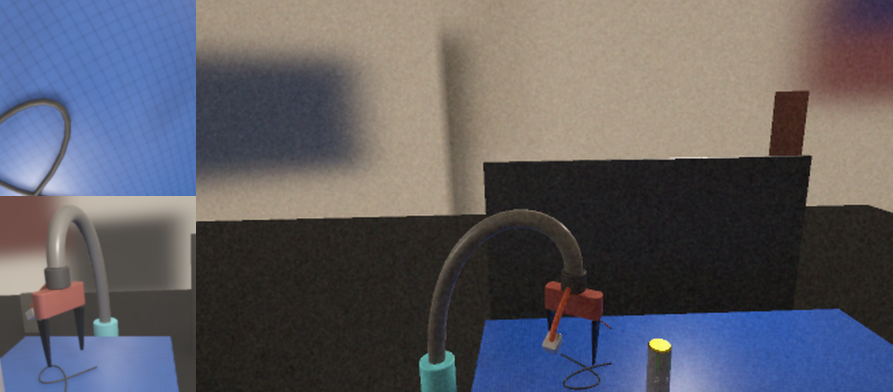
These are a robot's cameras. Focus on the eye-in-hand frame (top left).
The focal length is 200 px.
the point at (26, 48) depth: 12.2cm
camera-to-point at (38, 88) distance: 13.1cm
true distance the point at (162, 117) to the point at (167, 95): 1.8cm
